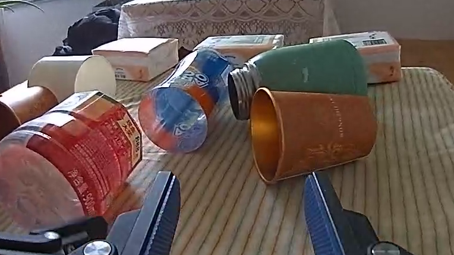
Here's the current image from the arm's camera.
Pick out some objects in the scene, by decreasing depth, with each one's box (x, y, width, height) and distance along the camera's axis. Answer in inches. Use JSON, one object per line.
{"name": "tissue box", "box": [93, 37, 86, 44], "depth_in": 19.9}
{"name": "tissue box", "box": [196, 34, 89, 32], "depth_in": 18.7}
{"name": "tissue box", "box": [310, 31, 91, 53], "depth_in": 16.1}
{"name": "green bottle", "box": [228, 40, 139, 80], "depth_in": 13.1}
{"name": "blue labeled plastic bottle", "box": [139, 49, 93, 103], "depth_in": 12.4}
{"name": "brown cup", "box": [250, 88, 127, 95], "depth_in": 9.7}

